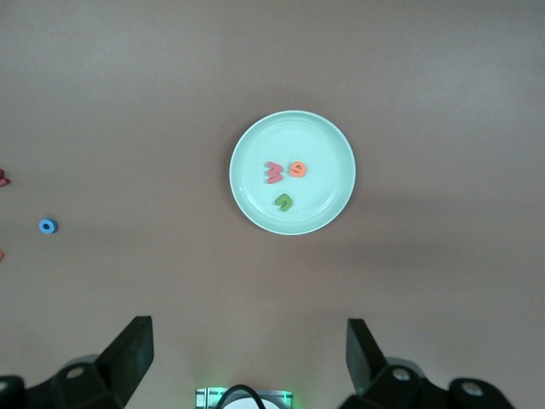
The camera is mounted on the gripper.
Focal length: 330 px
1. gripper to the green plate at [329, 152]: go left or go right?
right
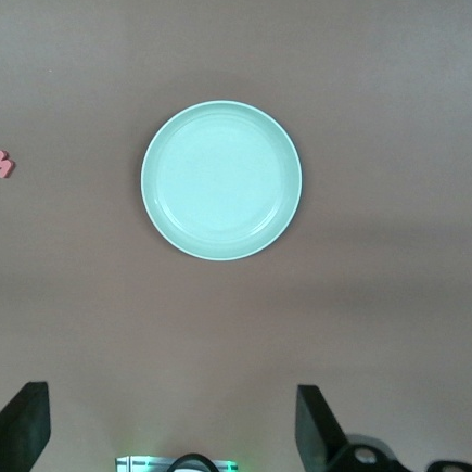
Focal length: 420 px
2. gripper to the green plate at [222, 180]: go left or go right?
right
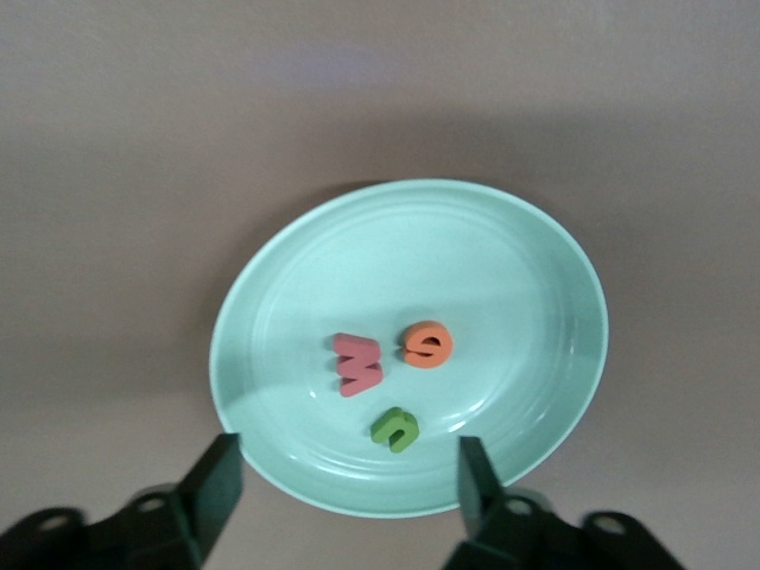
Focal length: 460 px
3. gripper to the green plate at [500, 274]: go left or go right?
right
